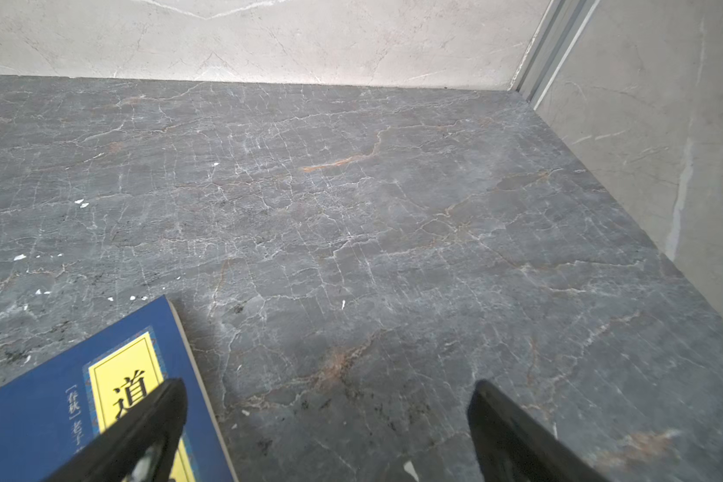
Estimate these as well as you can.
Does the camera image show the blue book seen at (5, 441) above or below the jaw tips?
below
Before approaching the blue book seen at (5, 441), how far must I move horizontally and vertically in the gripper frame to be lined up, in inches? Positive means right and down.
(-5.7, 2.1)
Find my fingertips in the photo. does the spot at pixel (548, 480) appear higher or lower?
lower
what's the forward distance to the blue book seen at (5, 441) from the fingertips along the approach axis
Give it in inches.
0.6
